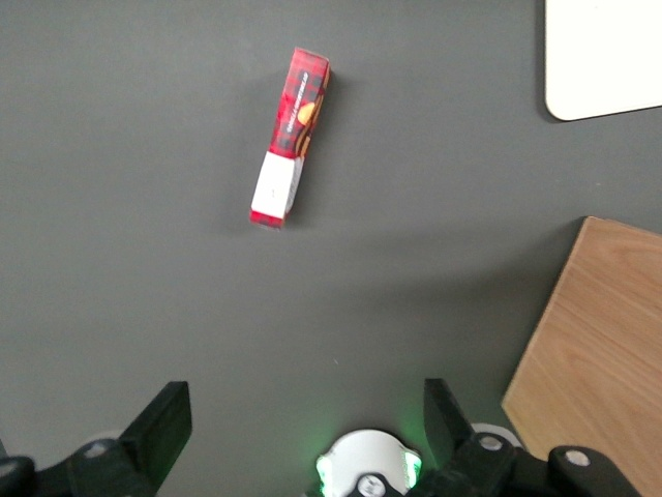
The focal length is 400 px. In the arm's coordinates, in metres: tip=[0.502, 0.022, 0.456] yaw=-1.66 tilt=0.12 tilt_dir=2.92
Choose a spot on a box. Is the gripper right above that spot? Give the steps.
Box: at (308, 72)
Spot straight below the gripper: (328, 203)
Gap right in the image ≈ -0.019 m
Gap up in the image ≈ 0.166 m
Image right, in the arm's axes = (cos(yaw), sin(yaw)) = (cos(-1.66), sin(-1.66)) = (-0.089, -0.996)
Image up, in the arm's axes = (-sin(yaw), cos(yaw)) = (0.996, -0.089)
Move = gap right · image right + gap up · image up = -0.019 · (-0.089, -0.996) + 0.166 · (0.996, -0.089) = (0.167, 0.004) m
Goal = tip + move = (0.502, 0.022) + (0.167, 0.004) = (0.669, 0.026) m
Length of the move = √(0.167² + 0.004²) = 0.167 m
Lined up (within 0.02 m)? 0.167 ≥ 0.02, so no
